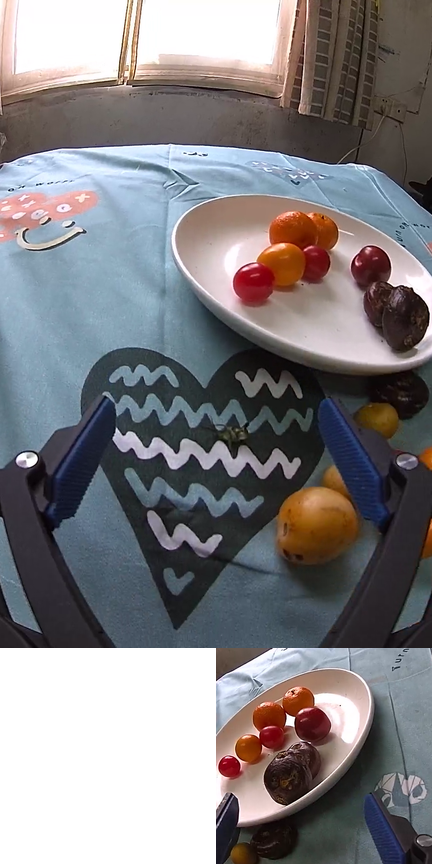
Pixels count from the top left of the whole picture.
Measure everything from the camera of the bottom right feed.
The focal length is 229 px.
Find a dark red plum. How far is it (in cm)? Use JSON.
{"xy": [312, 724], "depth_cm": 24.5}
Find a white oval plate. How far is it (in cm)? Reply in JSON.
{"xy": [344, 733], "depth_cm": 24.9}
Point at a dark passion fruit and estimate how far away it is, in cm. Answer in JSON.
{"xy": [274, 840], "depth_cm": 18.2}
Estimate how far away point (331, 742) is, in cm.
25.1
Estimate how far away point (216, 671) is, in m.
1.307
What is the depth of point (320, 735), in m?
0.249
